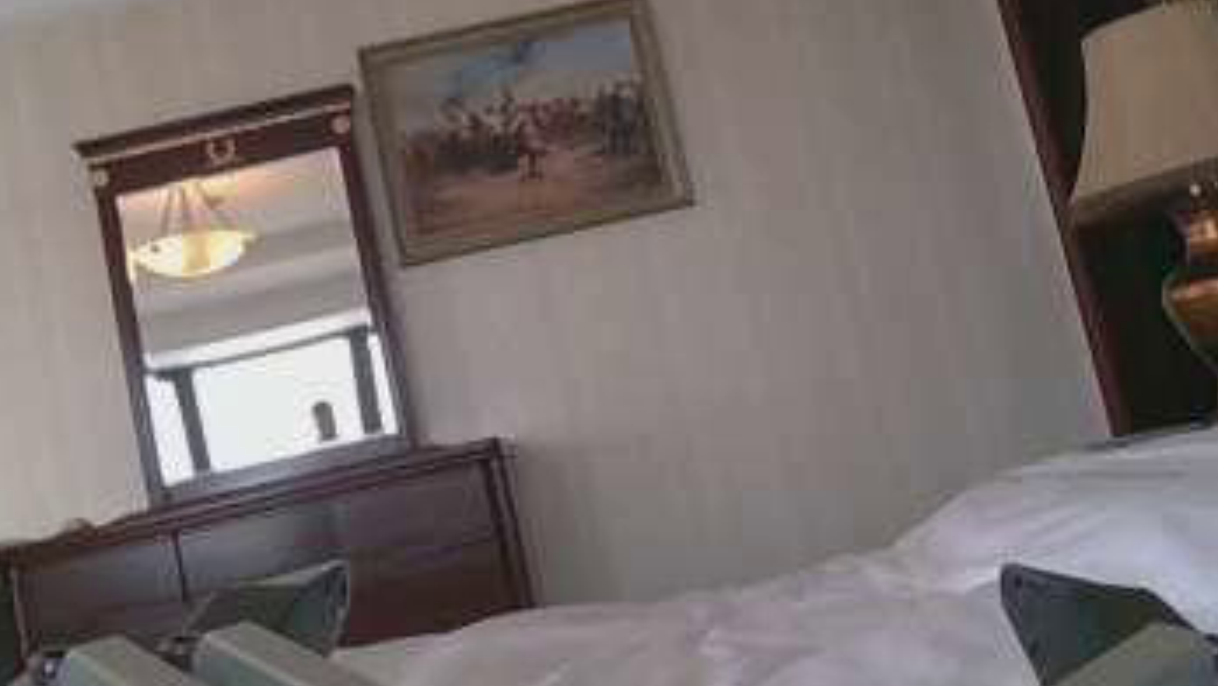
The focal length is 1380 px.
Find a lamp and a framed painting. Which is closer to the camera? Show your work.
Lamp: at (1184, 117), depth: about 224.9 cm
Framed painting: at (526, 127), depth: about 364.4 cm
Compare the depths: 224.9 < 364.4
Closer to the camera: lamp
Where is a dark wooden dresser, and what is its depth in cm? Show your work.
Position in the image: (425, 526)
Opposite edges: (14, 614), (517, 524)
Apparent size = sqrt((517 - 14)^2 + (614 - 524)^2) = 511 px
True size: about 112.4 cm
Distance from the camera = focal length * true size / apparent size = 1380 * 112.4 / 511 = 303.5 cm
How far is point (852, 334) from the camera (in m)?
3.590
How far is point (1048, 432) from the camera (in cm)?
355.7
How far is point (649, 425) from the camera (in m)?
3.550
